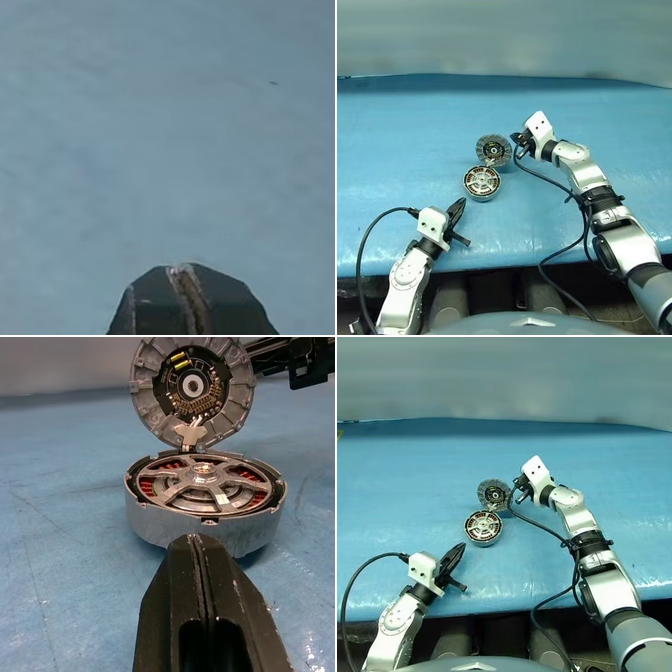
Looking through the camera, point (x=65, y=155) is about 10.0 in away.
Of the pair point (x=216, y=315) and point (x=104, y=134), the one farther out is point (x=104, y=134).
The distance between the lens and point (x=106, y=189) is 9.6 in.
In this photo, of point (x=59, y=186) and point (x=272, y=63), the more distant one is point (x=272, y=63).
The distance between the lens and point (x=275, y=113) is 11.9 in.
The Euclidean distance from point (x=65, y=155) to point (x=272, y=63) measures 5.4 in.
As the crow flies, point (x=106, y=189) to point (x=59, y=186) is 0.7 in.
